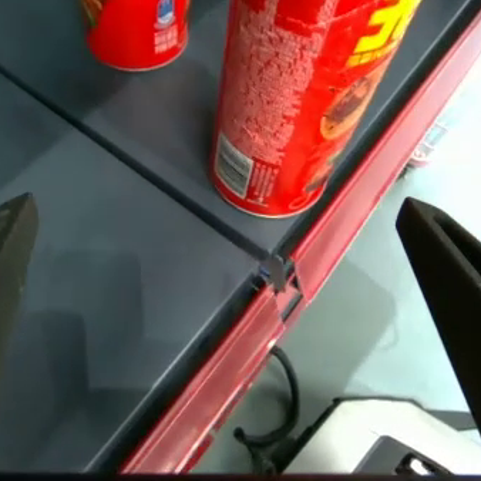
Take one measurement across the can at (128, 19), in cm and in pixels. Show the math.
Actual size ≈ 5.9 cm
Opposite edges: (87, 19), (187, 19)
Size in pixels = 187 - 87 = 100 px
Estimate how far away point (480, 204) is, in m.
1.365
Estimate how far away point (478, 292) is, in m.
0.092
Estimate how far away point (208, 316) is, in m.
0.228
